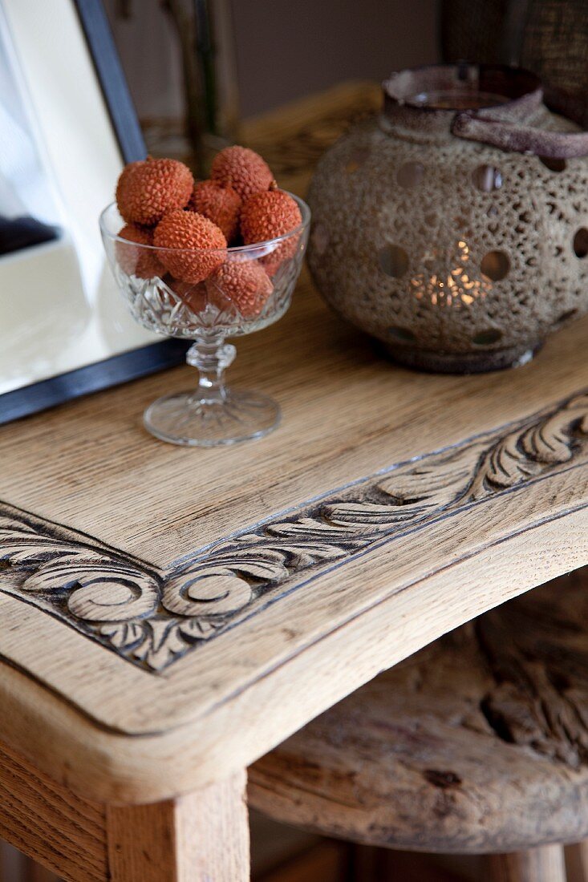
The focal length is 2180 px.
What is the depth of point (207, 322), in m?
1.036
